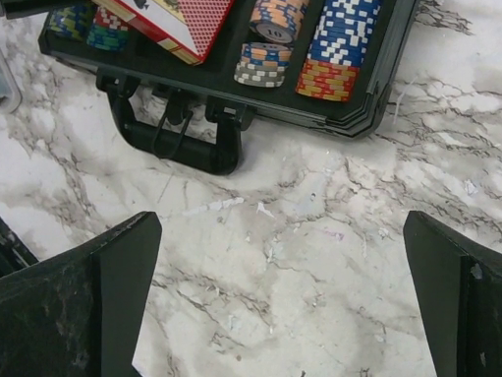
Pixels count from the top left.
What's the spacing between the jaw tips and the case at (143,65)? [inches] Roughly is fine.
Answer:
10 in
